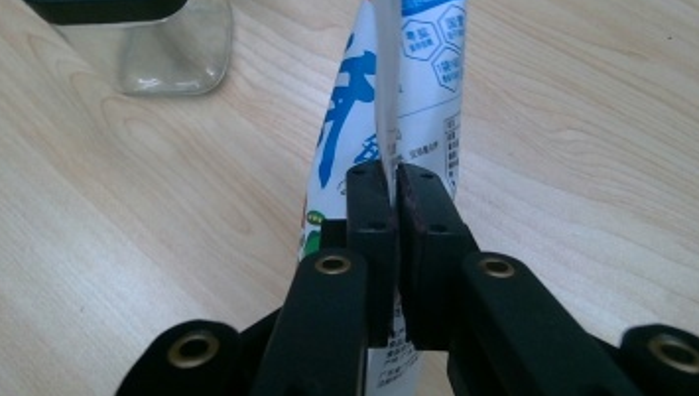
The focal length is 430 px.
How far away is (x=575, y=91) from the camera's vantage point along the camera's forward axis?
0.249 meters

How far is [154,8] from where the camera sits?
0.600 feet

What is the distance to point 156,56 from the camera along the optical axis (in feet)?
0.731

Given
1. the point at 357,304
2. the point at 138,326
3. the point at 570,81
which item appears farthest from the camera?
the point at 570,81

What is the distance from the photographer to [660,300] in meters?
0.211

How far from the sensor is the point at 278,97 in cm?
25.3

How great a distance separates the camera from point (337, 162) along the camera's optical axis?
13.5cm

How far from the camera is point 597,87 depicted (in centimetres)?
24.9

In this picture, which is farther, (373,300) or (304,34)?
(304,34)

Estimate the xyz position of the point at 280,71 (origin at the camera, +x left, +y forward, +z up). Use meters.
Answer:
(0.042, 0.258, 0.077)

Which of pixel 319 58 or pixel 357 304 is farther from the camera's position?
pixel 319 58

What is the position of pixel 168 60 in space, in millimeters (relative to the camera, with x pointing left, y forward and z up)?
(97, 228, 74)

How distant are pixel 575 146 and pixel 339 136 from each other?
16.8 centimetres

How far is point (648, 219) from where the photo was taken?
22.4 cm

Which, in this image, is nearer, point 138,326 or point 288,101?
point 138,326

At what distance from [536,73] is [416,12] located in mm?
191

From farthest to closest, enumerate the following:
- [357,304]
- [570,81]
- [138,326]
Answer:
[570,81] → [138,326] → [357,304]

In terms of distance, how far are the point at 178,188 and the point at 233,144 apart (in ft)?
0.126

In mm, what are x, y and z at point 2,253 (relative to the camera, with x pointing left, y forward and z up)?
(184, 229, -29)

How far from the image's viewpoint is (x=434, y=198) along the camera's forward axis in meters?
0.088

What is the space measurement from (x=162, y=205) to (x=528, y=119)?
0.211 metres

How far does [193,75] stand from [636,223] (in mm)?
258

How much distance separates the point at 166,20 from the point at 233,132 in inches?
2.75
